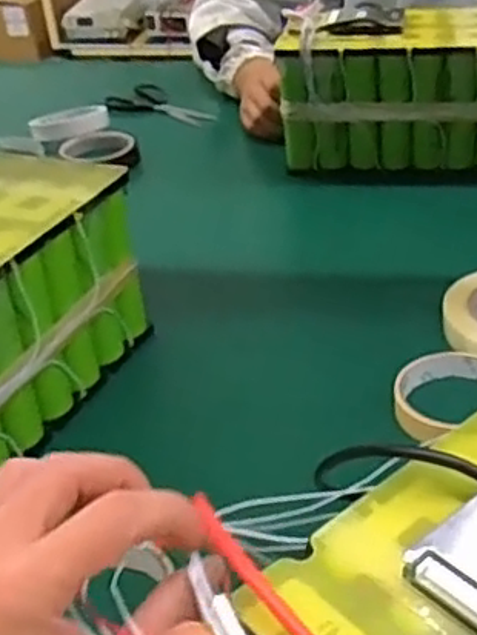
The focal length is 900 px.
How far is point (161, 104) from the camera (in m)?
1.166
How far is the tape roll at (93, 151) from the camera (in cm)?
104.9
